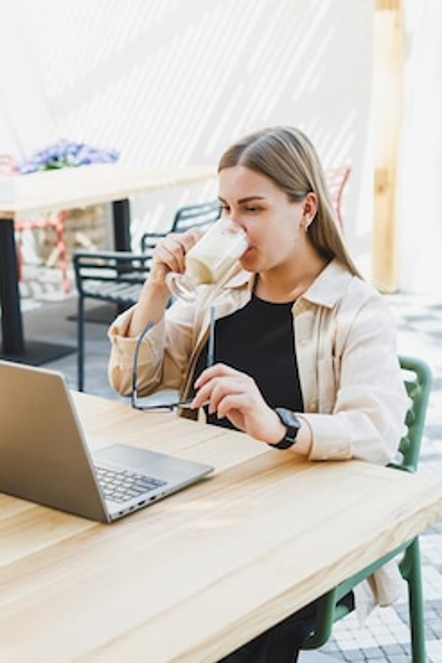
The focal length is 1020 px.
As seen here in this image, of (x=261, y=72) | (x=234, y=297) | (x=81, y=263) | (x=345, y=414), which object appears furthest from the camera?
(x=261, y=72)

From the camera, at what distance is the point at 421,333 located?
5.49 m

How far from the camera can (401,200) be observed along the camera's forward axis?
6.40 metres

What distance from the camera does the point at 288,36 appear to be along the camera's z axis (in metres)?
6.97

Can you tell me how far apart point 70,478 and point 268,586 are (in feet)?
1.03

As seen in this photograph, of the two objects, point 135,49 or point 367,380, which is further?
point 135,49

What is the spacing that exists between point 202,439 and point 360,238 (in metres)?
5.27

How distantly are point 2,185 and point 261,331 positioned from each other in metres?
3.39

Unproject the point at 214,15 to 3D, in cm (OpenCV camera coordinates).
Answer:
(-5, -225, 746)

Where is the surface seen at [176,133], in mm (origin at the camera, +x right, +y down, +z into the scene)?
(-338, -1506, 7920)

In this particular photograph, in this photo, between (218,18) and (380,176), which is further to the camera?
(218,18)

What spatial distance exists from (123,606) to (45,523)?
0.27 metres

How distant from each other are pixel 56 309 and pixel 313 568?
5443mm

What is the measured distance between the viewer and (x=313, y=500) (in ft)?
4.55

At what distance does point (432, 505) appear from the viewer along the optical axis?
138cm

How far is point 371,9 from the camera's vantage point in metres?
6.45

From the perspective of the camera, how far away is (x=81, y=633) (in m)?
1.03

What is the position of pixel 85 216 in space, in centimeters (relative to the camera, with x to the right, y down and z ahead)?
(-101, -85, 764)

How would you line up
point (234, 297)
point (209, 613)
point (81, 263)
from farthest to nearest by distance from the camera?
point (81, 263), point (234, 297), point (209, 613)

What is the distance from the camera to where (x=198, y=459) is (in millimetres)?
1568

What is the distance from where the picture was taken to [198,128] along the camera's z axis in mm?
7764

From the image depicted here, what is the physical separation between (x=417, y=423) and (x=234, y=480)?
1.85 ft

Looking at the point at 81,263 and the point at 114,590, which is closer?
the point at 114,590
